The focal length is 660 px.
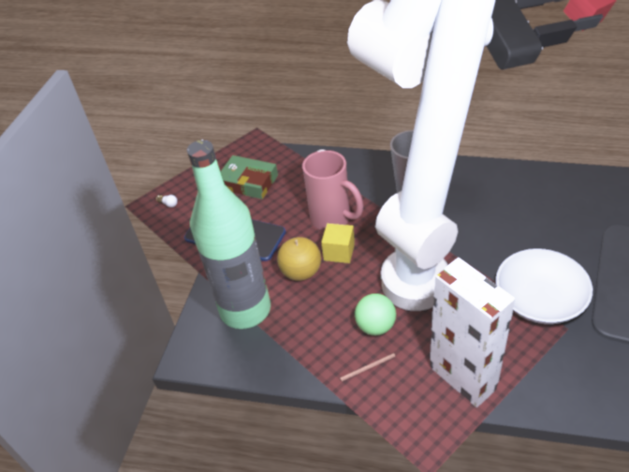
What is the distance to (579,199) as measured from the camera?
3.522 ft

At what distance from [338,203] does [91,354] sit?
702 mm

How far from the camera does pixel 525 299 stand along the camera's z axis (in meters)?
0.94

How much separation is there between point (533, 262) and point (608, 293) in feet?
0.37

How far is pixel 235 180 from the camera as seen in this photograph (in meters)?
1.15

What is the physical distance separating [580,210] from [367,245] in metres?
0.35

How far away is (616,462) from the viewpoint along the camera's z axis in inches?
57.91

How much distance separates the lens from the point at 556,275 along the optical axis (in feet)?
3.15

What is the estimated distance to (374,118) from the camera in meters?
2.44

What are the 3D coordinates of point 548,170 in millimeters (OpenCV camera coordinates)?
(406, -113, 1129)

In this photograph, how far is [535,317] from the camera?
0.92m

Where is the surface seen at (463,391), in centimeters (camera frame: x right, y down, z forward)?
(19.2, 20.1, 84.3)

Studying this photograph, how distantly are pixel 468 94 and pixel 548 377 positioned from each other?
38.9 centimetres

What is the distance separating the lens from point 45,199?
122.3 cm
